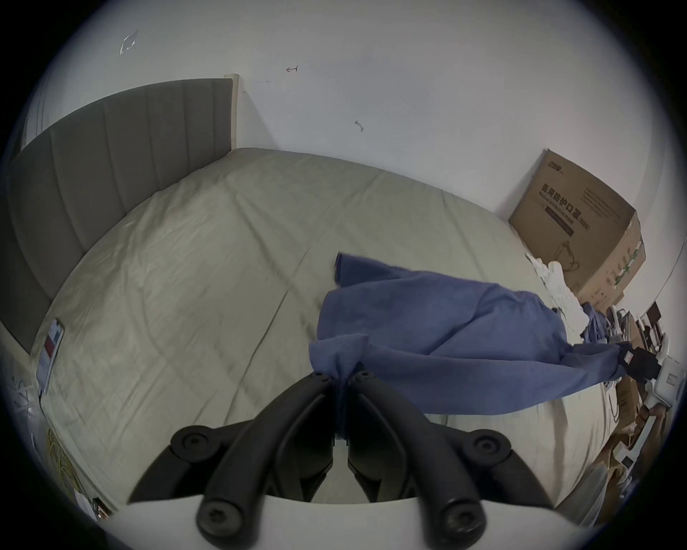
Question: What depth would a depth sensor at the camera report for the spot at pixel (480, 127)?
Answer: Roughly 60.5 centimetres from the viewpoint.

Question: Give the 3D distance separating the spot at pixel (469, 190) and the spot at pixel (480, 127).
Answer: Somewhere around 32.7 centimetres.

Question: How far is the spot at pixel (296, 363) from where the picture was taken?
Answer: 21.4 centimetres from the camera.

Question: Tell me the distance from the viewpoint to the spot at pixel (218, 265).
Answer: Close to 28.4 centimetres.

